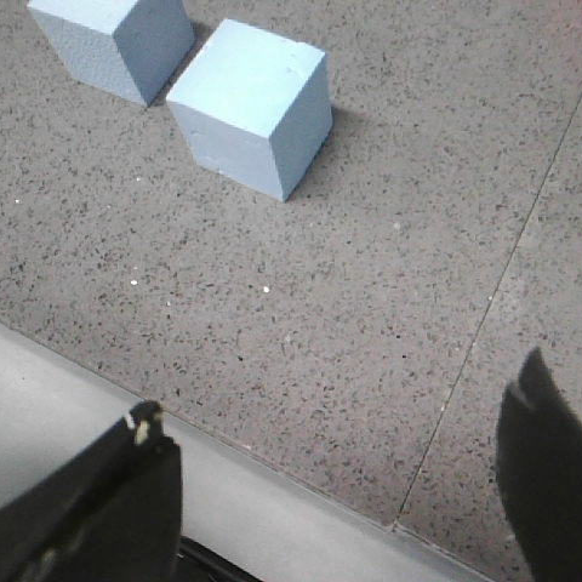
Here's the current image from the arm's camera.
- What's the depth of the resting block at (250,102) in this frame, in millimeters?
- 297 millimeters.
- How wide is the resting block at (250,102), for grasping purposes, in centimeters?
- 8.6 centimeters.
